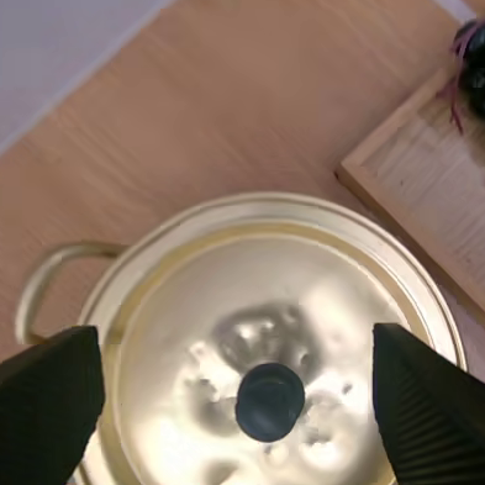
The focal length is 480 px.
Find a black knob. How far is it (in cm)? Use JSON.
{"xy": [268, 401], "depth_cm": 17.6}
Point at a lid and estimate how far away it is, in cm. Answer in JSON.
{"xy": [316, 299], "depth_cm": 20.8}
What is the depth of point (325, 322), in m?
0.206
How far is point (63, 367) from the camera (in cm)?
9.9
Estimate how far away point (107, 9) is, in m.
0.291
